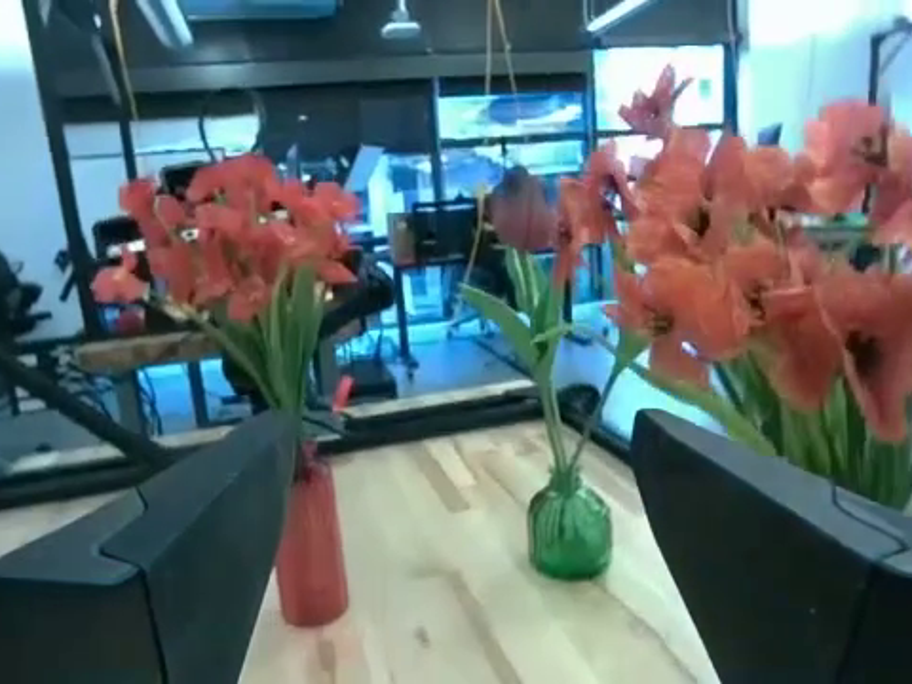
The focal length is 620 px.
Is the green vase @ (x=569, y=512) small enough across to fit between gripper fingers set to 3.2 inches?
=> yes
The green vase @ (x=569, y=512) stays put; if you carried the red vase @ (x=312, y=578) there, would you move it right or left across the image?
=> right
